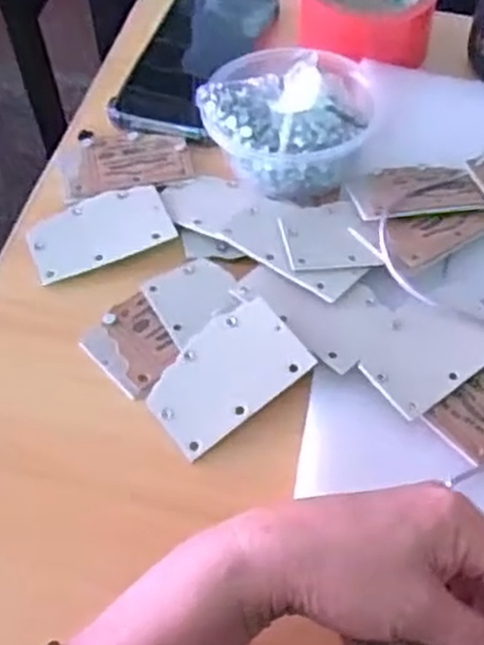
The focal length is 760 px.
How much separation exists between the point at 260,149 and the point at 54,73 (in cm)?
65.7

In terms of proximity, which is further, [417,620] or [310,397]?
[310,397]

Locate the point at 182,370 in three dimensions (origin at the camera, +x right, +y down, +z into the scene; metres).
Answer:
(-0.032, 0.026, 0.413)

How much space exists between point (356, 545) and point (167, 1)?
1.561ft

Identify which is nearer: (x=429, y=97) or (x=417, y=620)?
(x=417, y=620)

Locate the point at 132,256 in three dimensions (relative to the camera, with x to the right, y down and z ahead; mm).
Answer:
(-65, -39, 473)

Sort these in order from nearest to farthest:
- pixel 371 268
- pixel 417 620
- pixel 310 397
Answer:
pixel 417 620
pixel 310 397
pixel 371 268

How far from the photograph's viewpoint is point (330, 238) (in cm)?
45.3

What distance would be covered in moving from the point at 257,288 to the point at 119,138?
0.560ft

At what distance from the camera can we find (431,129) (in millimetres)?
518

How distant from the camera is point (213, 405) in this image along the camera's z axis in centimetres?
40.1

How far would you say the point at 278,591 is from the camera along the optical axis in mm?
276

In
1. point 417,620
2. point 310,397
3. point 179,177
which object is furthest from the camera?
point 179,177

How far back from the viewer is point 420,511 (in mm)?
280

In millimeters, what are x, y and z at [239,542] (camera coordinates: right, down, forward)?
(-1, 83, 284)

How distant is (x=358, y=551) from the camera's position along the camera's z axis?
0.272 meters

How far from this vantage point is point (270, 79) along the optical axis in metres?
0.481

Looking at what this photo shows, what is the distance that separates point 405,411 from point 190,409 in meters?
0.112

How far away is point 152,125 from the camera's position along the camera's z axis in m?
0.542

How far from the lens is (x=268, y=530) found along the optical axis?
0.282m

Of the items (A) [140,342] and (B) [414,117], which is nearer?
(A) [140,342]

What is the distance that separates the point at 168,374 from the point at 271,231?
4.29 inches

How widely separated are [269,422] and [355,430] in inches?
1.79
